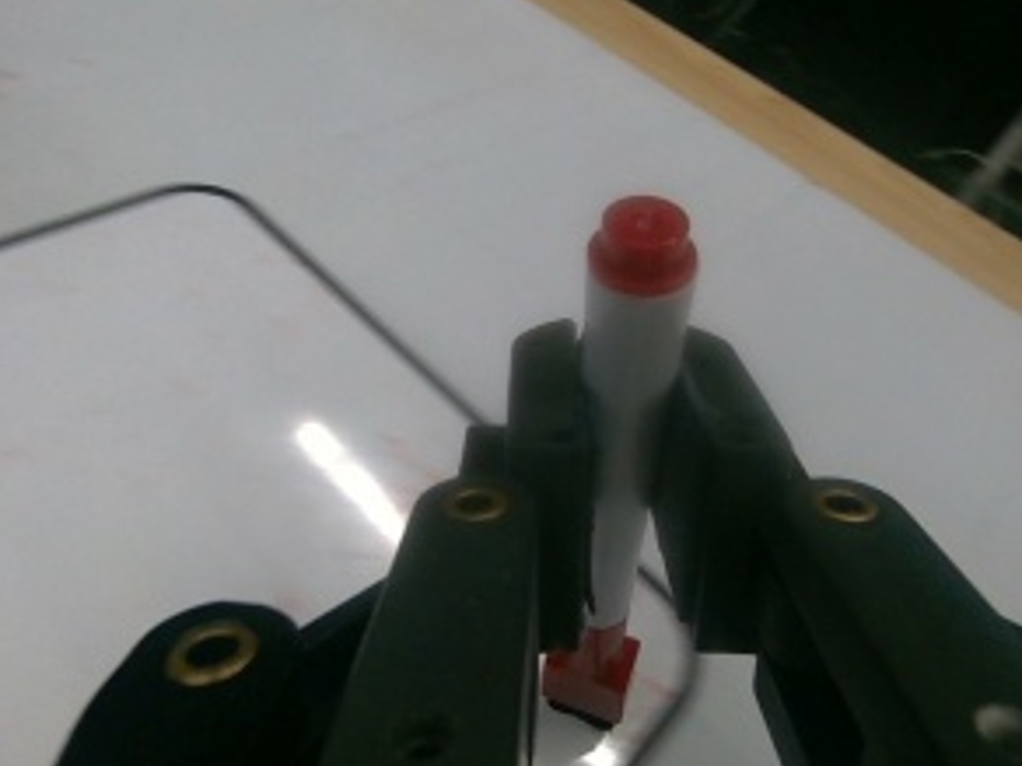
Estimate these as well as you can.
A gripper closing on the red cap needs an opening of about 1.1 centimetres.
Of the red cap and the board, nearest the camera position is the red cap.
